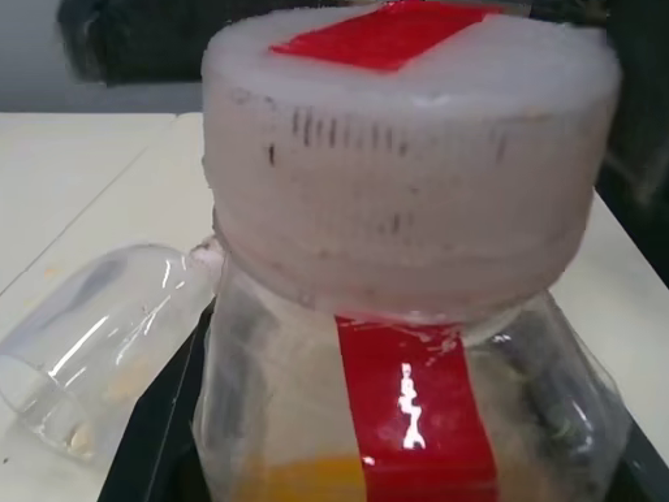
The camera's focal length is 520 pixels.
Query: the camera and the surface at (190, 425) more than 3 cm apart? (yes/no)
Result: yes
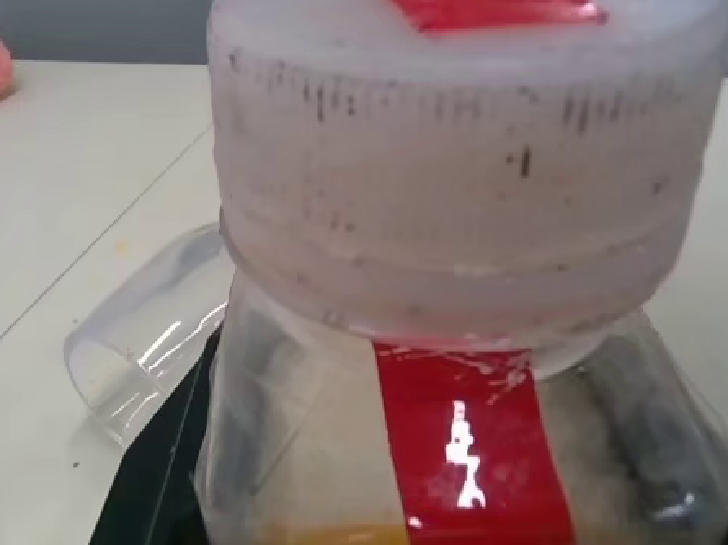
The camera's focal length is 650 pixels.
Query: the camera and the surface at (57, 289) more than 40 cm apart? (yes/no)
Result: no
